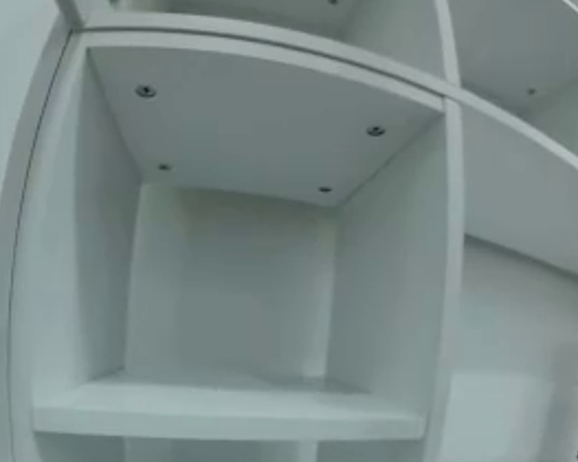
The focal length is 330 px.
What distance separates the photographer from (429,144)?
0.306m

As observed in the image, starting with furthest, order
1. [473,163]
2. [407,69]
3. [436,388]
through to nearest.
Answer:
[473,163] → [407,69] → [436,388]

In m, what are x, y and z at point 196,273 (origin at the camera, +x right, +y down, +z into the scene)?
(-0.110, 0.047, 0.391)

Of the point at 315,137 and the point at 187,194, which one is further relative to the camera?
the point at 187,194

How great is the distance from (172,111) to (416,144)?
0.223m

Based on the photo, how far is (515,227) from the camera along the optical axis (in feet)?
1.579

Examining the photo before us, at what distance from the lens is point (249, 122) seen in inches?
12.90

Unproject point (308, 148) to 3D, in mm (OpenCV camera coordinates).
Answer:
(20, -86, 364)

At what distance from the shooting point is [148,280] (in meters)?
0.376

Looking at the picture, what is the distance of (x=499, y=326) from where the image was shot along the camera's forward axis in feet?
1.505

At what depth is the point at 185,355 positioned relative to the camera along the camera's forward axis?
0.366 meters

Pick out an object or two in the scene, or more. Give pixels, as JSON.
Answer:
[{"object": "shelf", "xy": [234, 412]}]

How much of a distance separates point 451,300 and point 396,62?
0.193 metres

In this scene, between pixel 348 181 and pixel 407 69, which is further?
pixel 348 181

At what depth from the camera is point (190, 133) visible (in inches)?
13.52

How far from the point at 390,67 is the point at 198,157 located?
0.705 feet

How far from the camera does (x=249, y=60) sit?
255 mm

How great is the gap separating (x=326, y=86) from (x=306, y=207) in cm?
18.5
